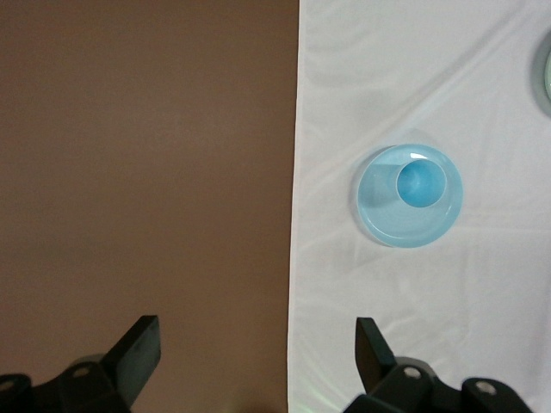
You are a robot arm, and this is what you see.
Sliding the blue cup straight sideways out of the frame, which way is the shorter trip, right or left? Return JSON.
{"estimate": "right"}

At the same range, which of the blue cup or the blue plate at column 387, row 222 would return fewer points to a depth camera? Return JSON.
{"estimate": "the blue cup"}

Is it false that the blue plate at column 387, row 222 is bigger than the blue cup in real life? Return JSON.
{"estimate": "no"}

